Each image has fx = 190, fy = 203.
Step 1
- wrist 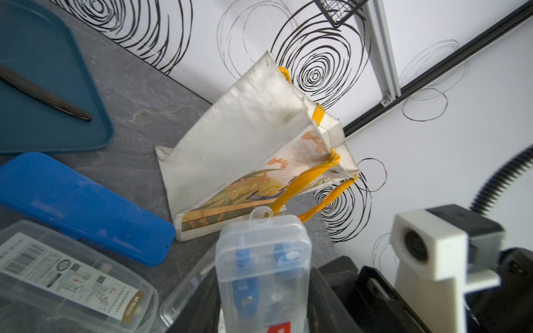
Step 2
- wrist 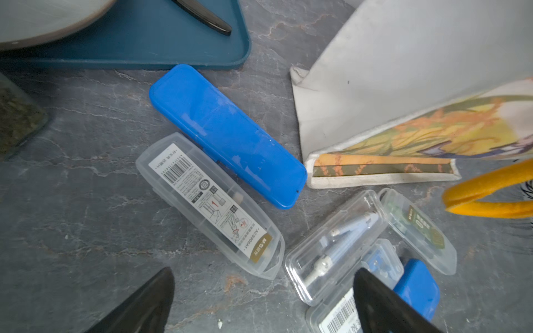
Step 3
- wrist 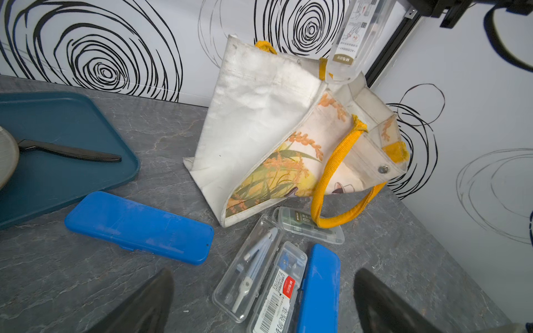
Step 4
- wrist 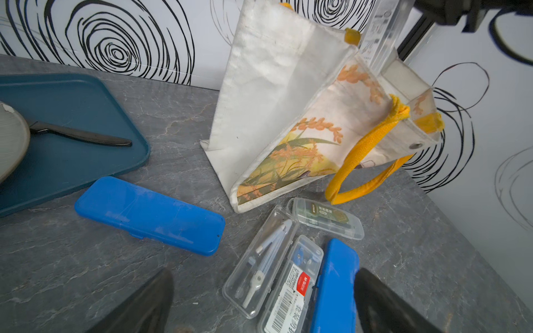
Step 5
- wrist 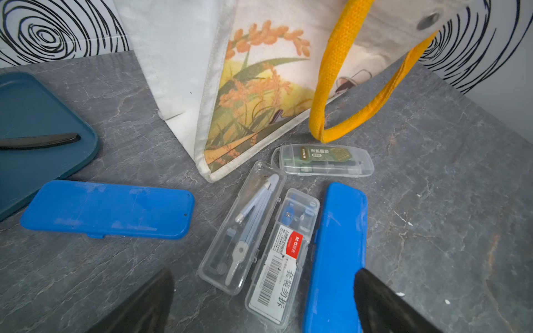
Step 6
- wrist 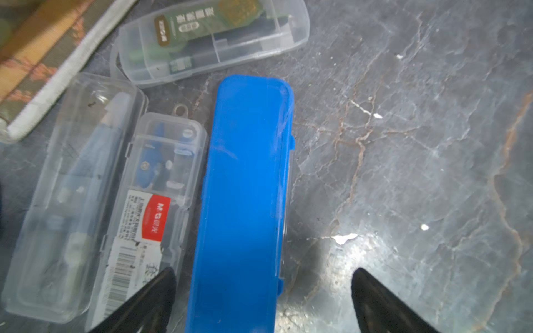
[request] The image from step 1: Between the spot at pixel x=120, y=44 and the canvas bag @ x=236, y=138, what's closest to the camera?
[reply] the canvas bag @ x=236, y=138
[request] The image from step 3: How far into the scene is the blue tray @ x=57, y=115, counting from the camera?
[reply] 11.8 inches
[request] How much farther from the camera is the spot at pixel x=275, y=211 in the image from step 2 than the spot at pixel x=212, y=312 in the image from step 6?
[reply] 3.4 inches
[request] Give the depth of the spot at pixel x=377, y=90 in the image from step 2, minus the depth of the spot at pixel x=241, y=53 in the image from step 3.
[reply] -1.4 inches
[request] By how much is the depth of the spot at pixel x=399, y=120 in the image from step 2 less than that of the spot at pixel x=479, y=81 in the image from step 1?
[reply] 16.8 inches
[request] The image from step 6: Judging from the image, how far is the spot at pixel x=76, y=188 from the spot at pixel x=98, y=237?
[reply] 1.3 inches
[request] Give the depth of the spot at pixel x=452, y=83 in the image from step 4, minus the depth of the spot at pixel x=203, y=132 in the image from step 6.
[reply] 15.0 inches
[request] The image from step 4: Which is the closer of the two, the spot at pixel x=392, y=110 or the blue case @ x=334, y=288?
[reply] the spot at pixel x=392, y=110
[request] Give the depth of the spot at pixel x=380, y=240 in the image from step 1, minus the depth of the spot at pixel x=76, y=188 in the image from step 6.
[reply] 19.9 inches
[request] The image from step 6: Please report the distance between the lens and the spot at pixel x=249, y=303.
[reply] 4.1 inches
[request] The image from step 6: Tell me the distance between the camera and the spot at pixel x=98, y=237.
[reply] 4.7 inches
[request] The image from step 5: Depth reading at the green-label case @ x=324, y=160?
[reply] 9.9 inches
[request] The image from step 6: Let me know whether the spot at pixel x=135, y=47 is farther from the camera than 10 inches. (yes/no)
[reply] no
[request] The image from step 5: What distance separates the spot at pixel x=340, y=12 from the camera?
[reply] 5.1 inches
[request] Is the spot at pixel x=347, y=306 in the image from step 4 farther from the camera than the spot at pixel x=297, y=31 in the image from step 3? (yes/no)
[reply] no
